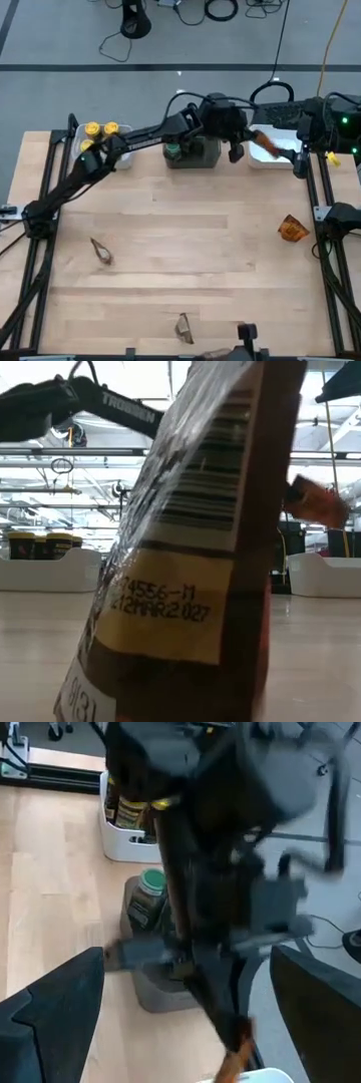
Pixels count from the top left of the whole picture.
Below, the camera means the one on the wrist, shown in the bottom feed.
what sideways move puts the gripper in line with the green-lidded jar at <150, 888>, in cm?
1.4 centimetres to the left
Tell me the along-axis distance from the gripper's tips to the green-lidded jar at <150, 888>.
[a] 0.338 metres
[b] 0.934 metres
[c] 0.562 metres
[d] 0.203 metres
[a]
